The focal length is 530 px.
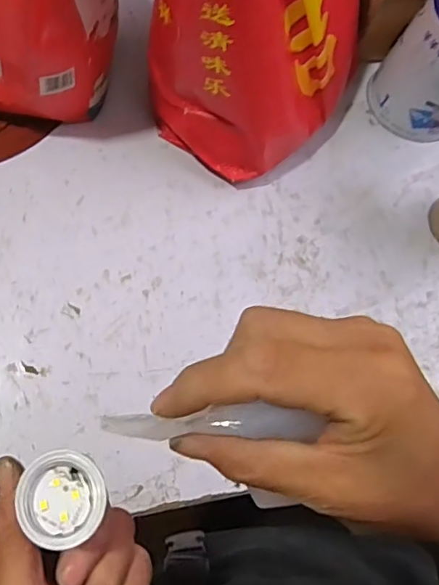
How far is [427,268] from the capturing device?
66.0cm

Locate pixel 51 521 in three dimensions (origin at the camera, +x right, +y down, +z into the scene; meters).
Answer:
(-0.068, 0.089, 0.211)

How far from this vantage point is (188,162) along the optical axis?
0.639 metres

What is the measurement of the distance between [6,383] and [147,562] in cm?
32.4

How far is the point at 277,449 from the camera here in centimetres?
19.7

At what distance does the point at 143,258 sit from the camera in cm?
59.2

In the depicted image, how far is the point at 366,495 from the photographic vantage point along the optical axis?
200 millimetres

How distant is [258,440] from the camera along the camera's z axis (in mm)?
196

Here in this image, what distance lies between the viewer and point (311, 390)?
184 mm

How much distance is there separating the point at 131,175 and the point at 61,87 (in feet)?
0.446

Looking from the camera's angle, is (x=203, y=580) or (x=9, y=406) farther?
(x=9, y=406)

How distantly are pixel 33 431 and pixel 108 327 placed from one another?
0.127 meters

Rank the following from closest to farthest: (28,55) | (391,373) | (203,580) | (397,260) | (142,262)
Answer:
(391,373), (203,580), (28,55), (142,262), (397,260)

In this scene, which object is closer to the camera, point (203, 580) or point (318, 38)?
point (203, 580)

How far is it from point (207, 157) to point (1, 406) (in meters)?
0.355

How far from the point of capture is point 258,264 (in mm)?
618

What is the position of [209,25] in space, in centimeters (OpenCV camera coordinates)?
(-1.0, -24.2, 45.5)

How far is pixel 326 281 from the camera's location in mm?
632

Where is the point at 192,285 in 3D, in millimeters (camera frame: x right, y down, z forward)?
(-34, -11, 596)

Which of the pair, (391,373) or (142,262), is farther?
(142,262)

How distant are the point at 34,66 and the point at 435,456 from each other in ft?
1.583

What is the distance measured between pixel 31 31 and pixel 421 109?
46.9 centimetres

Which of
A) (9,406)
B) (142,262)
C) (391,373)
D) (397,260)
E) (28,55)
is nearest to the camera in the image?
(391,373)
